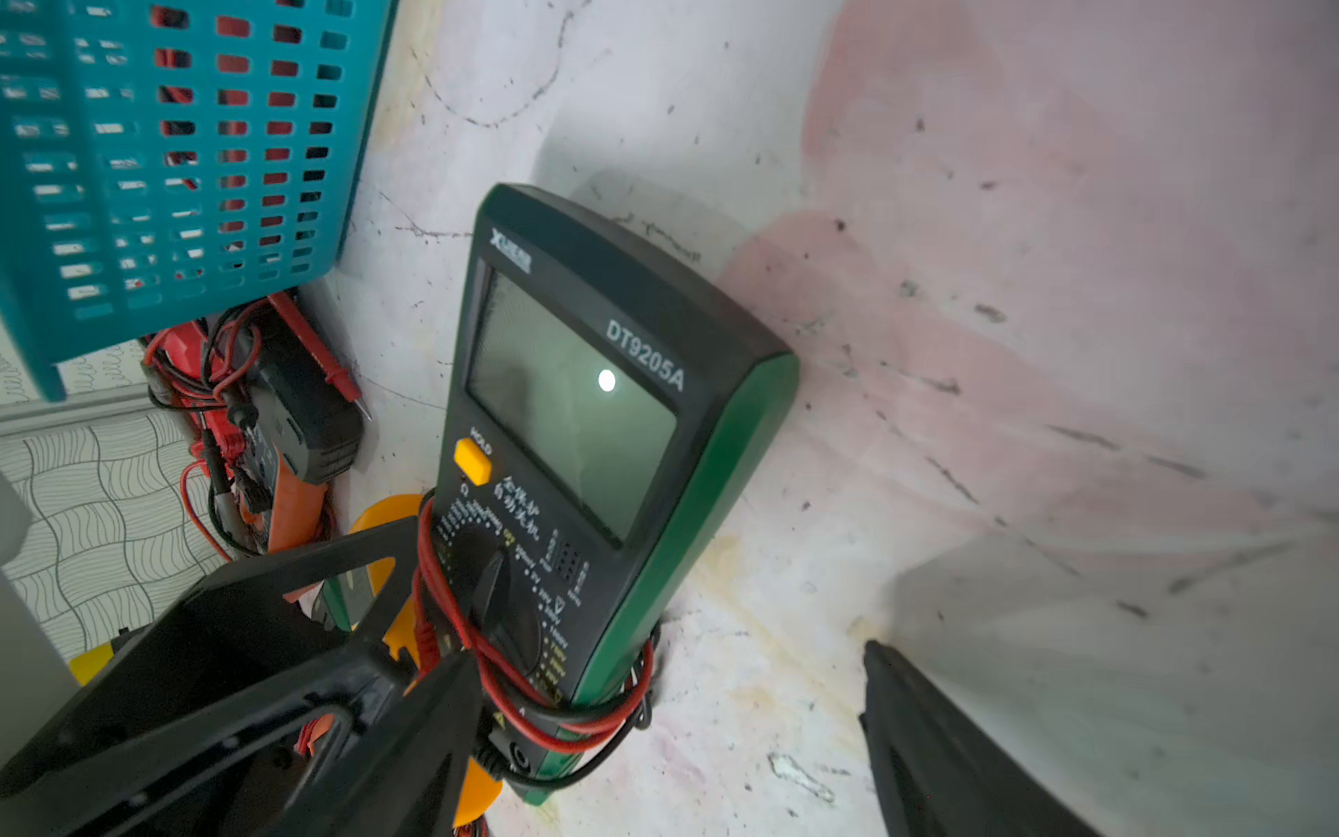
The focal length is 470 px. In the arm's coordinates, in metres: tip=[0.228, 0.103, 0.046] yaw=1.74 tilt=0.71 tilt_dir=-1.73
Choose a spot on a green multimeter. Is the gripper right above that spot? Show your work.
Green multimeter: pixel (625, 385)
Where the gripper would land: (748, 597)
Gap right in the picture ≈ -0.011 m
Gap up in the picture ≈ 0.055 m
Picture right, in the arm's axes = (cos(yaw), sin(yaw)) = (cos(1.74), sin(1.74)) = (-0.168, 0.986)
Picture up, in the arm's axes = (-sin(yaw), cos(yaw)) = (-0.986, -0.168)
Move = gap right × picture right + gap up × picture up = -0.011 × (-0.168, 0.986) + 0.055 × (-0.986, -0.168) = (-0.052, -0.020) m
Goal = tip + move = (0.228, 0.103) + (-0.052, -0.020) = (0.176, 0.083) m
Length of the move = √((-0.052)² + (-0.020)²) = 0.056 m
Lined up (within 0.02 m)? 0.056 ≥ 0.02, so no
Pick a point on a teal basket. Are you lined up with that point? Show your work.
Teal basket: pixel (183, 117)
Where the gripper would land: (748, 597)
Gap right in the picture ≈ -0.160 m
Gap up in the picture ≈ 0.117 m
Picture right, in the arm's axes = (cos(yaw), sin(yaw)) = (cos(1.74), sin(1.74)) = (-0.168, 0.986)
Picture up, in the arm's axes = (-sin(yaw), cos(yaw)) = (-0.986, -0.168)
Move = gap right × picture right + gap up × picture up = -0.160 × (-0.168, 0.986) + 0.117 × (-0.986, -0.168) = (-0.088, -0.177) m
Goal = tip + move = (0.228, 0.103) + (-0.088, -0.177) = (0.140, -0.074) m
Length of the move = √((-0.088)² + (-0.177)²) = 0.198 m
Lined up (within 0.02 m)? 0.198 ≥ 0.02, so no
